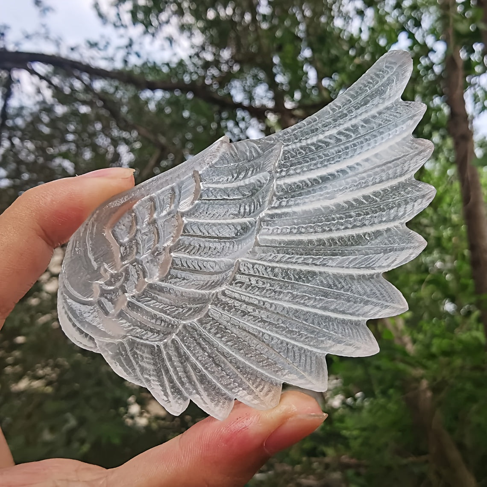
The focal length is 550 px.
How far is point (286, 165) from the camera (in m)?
0.118
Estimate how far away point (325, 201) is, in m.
0.117
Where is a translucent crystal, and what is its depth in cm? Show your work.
Location: (256, 255)
Opposite edges: (104, 354), (426, 141)
Size in the image = √((426 - 104)² + (354 - 141)²) = 386 px
Physical size ≈ 8.4 cm
Depth = focal length · physical size / size in the image = 550 · 8.4 / 386 = 12.0 cm
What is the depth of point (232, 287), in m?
0.120
